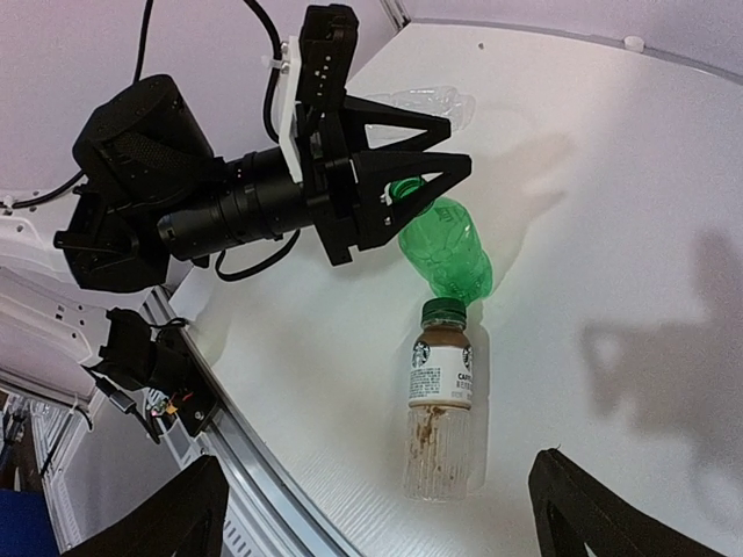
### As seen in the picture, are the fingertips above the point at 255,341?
no

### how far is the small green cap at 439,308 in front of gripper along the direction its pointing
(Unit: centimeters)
~23.5 centimeters

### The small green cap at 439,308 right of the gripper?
yes

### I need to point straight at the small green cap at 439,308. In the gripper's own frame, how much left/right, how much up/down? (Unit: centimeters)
right 5.7 centimeters, down 8.0 centimeters

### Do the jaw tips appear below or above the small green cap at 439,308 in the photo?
below

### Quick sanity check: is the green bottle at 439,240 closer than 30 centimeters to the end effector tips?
yes

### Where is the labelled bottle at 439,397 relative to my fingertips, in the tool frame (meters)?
right 0.051 meters, down 0.122 meters, forward 0.168 meters

